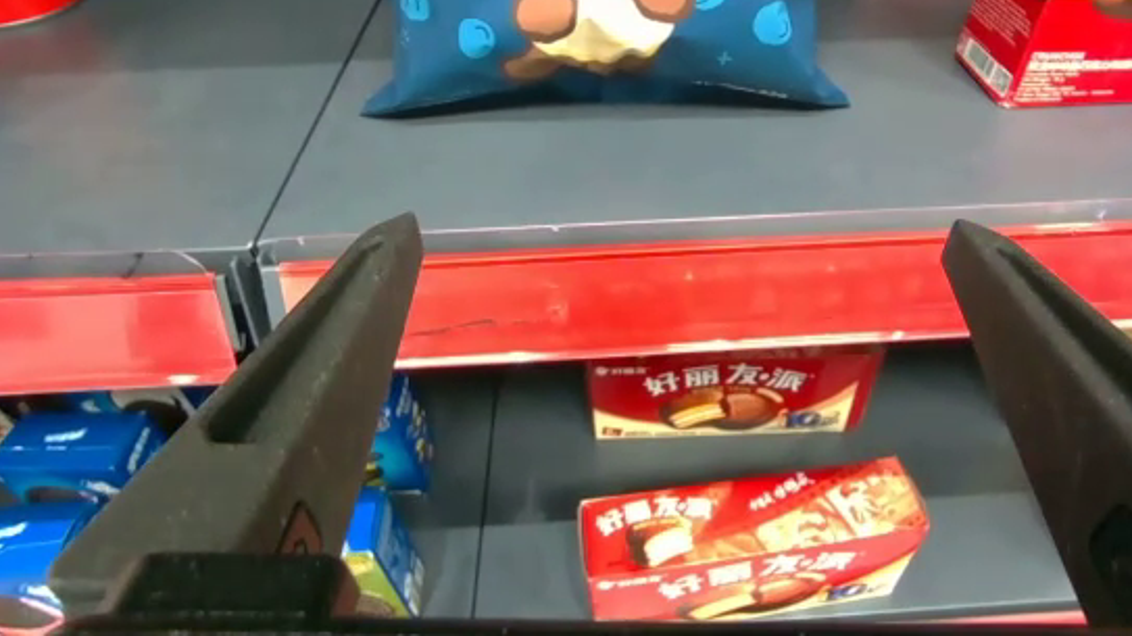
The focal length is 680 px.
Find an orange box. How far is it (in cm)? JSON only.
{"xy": [741, 549], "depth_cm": 48.2}
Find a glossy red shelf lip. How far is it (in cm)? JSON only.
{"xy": [74, 334], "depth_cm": 23.8}
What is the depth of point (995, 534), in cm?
61.3
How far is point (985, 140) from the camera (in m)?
0.29
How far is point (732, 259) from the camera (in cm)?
24.3
